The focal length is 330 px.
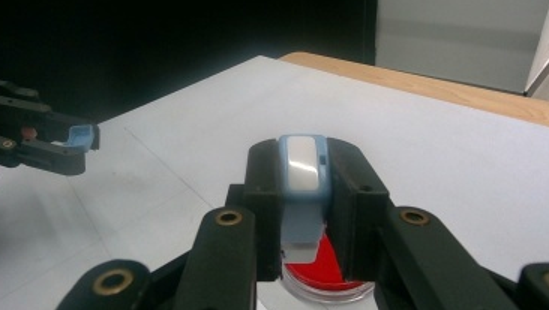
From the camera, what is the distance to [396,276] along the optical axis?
6.8cm

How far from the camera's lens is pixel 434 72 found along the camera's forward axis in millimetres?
1605

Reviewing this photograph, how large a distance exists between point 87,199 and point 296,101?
11.13 inches

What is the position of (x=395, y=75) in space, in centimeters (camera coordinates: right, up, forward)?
(19.5, 12.9, 52.4)

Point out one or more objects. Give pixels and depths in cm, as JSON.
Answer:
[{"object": "dish", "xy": [326, 274], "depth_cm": 21.9}]

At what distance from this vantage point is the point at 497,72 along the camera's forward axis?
144.6cm

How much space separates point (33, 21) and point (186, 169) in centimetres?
42.3

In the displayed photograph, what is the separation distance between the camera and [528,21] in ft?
4.23

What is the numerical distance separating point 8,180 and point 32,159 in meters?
0.23

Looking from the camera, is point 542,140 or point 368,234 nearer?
point 368,234

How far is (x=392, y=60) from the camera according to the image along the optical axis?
67.04 inches

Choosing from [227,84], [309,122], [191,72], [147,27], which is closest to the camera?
[309,122]

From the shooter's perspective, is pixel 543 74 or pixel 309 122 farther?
pixel 543 74

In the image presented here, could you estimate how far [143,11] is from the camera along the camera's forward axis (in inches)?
26.01

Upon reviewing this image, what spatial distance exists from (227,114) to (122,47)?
0.34m

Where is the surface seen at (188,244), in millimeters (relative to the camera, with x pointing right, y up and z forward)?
(-72, -75, 273)

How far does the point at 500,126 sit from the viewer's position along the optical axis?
1.126 feet

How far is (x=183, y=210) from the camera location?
30.8cm
